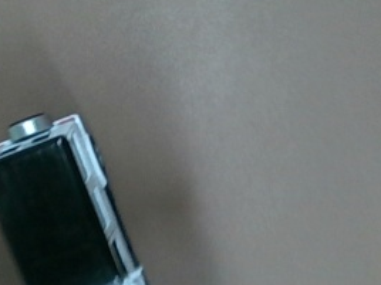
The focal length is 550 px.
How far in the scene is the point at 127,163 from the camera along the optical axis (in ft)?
0.924

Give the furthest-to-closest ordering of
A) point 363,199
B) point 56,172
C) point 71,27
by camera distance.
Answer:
1. point 363,199
2. point 71,27
3. point 56,172

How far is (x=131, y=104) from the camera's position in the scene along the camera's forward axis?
0.279m

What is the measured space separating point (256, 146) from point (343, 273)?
8.1 cm

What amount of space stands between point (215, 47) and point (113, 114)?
60mm

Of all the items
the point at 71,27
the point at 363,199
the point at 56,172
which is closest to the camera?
the point at 56,172

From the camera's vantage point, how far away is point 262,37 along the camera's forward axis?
283 mm

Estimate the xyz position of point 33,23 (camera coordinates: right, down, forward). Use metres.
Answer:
(-0.079, -0.060, 0.271)

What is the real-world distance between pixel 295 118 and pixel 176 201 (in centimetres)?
7.2

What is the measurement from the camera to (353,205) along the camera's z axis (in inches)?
11.62

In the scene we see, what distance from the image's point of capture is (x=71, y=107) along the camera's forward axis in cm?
27.6

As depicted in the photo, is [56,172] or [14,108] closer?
[56,172]

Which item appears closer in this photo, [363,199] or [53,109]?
[53,109]

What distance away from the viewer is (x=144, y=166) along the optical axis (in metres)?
0.283

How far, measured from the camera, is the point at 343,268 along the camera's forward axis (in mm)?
298

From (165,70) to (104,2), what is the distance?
0.149 ft

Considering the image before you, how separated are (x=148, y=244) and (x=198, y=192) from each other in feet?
0.124

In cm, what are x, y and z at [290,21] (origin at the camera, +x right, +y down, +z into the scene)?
(4.7, -5.9, 28.4)

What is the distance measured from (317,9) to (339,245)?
0.120 meters

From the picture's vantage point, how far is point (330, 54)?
0.287 meters

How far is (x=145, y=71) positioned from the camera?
279 millimetres

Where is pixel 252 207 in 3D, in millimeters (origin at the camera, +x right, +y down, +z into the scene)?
(31, 34, 290)
